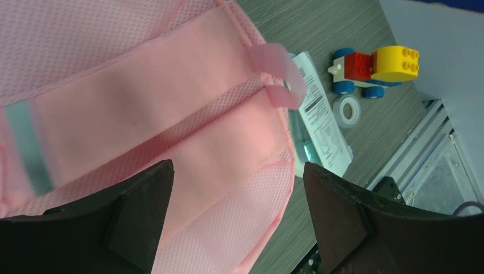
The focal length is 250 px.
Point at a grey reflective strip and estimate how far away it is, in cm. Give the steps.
Position in the image: (20, 123)
Edges: (15, 103), (43, 193)
Size in the image = sqrt((43 - 15)^2 + (193 - 103)^2) = 94 px
True size: about 5.6 cm
Distance from the camera = focal length * true size / size in the image = 250 * 5.6 / 94 = 14.9 cm
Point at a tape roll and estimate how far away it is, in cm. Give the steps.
Position in the image: (347, 123)
Edges: (342, 96), (352, 126)
Size in the image = sqrt((352 - 342)^2 + (126 - 96)^2) = 32 px
True size: about 4.8 cm
Distance from the camera = focal length * true size / size in the image = 250 * 4.8 / 32 = 37.5 cm
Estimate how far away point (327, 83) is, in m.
0.357
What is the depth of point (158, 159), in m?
0.184
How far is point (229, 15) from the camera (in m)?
0.206
